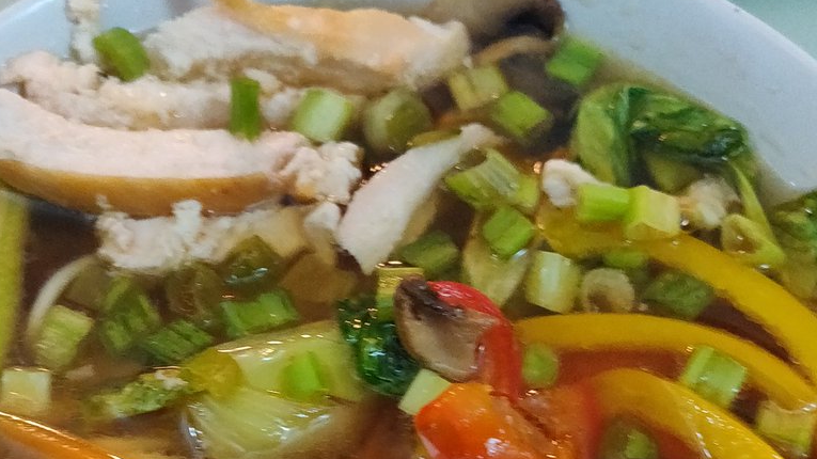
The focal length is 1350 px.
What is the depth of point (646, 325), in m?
0.21
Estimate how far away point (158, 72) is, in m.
0.24
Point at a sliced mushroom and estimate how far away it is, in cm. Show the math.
Position in the image: (498, 5)
Opposite edges: (430, 2), (563, 12)
Span in the image = √((563 - 430)² + (12 - 2)²) = 133 px
Actual span ≈ 2.3 cm
Distance = focal length · actual span / span in the image = 1350 · 2.3 / 133 = 23.3 cm
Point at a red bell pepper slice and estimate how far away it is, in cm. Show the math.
Position in the image: (491, 341)
Opposite edges: (452, 280), (521, 394)
Span in the image = √((521 - 452)² + (394 - 280)²) = 133 px
Actual span ≈ 2.0 cm
Distance = focal length · actual span / span in the image = 1350 · 2.0 / 133 = 20.3 cm
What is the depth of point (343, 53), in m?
0.23
